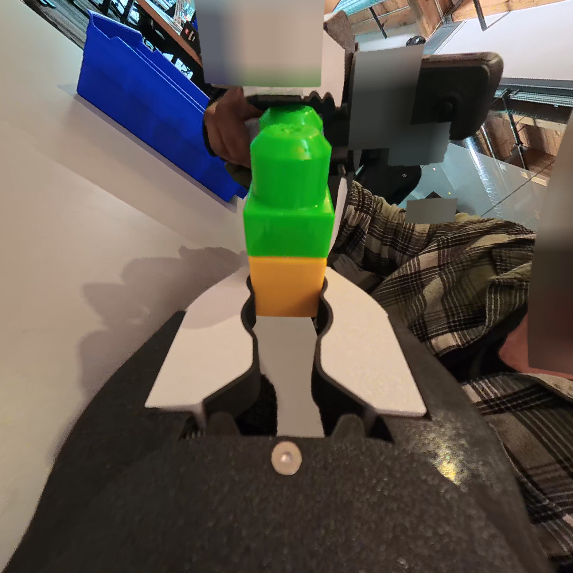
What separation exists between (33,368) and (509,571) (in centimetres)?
20.3

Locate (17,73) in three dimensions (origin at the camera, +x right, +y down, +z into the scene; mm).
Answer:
(-324, -259, 307)

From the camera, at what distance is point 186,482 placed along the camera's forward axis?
4.6 centimetres

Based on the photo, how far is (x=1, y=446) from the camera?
115mm

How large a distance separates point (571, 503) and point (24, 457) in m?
0.409

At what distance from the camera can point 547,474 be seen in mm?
230

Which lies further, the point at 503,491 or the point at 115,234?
the point at 115,234

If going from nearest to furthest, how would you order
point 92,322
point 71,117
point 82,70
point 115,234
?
1. point 92,322
2. point 115,234
3. point 71,117
4. point 82,70

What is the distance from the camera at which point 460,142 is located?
344.1cm

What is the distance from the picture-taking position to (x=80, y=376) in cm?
15.2

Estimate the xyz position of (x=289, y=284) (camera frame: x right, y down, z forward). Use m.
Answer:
(0.002, -0.001, 0.110)

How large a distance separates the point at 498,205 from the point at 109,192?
12.867 feet

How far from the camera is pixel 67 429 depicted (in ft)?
0.436

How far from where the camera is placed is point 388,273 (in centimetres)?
44.6

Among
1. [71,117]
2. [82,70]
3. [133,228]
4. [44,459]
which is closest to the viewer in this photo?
[44,459]

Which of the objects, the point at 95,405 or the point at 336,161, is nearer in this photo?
the point at 95,405

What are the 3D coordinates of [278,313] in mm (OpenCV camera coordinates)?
(-3, 13, 123)

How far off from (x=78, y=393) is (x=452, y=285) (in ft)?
1.385

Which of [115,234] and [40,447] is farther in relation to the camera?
[115,234]

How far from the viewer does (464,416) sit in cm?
6.1

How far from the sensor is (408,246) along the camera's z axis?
1.349 feet

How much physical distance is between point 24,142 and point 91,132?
0.112 m

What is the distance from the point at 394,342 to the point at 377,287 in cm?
37.8
